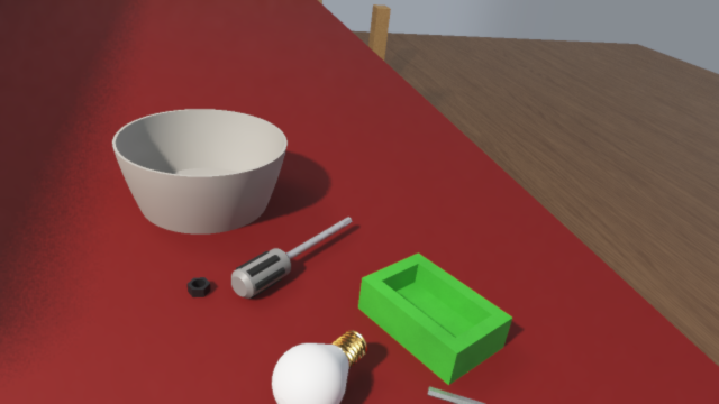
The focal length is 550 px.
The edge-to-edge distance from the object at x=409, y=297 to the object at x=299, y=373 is 3.5 cm.
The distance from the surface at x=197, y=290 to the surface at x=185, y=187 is 7.7 cm.
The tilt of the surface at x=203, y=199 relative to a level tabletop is 76 deg.
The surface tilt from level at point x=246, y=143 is 75 deg.
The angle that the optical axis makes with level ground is 29 deg.
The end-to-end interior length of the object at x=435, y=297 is 6.3 cm.
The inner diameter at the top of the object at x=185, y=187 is 13.0 cm.
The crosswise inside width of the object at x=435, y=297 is 3.5 cm.
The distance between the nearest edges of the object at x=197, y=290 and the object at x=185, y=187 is 5.9 cm.
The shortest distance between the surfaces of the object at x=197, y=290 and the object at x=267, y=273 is 1.4 cm.
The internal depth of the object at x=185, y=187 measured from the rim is 5.2 cm.
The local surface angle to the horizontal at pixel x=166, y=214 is 73 deg.
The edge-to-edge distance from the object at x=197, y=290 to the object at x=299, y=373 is 9.2 cm.
